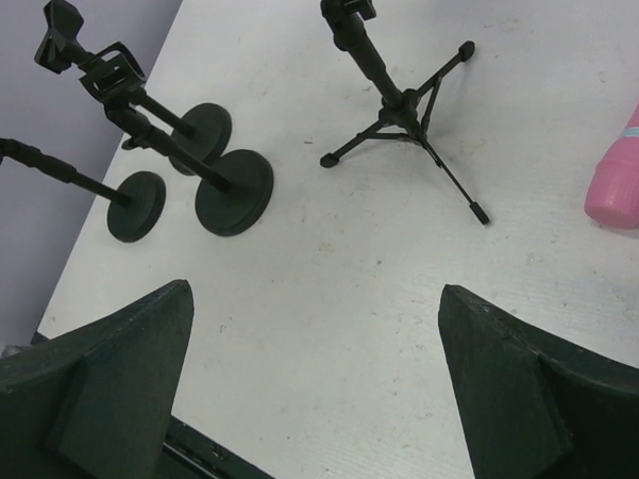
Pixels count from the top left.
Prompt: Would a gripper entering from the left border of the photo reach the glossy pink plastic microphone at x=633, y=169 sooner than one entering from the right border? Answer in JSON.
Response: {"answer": "no"}

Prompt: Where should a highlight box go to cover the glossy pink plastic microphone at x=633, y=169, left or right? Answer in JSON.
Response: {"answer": "right"}

